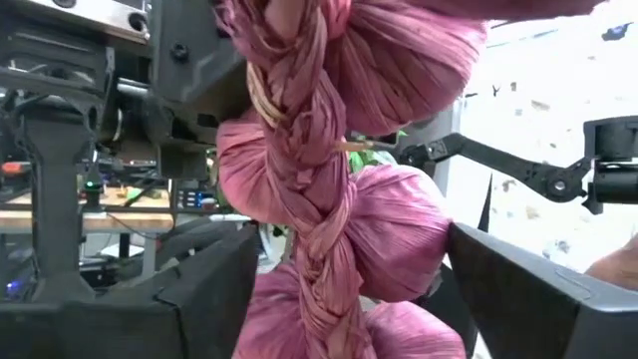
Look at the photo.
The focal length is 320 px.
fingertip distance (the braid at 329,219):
22 mm
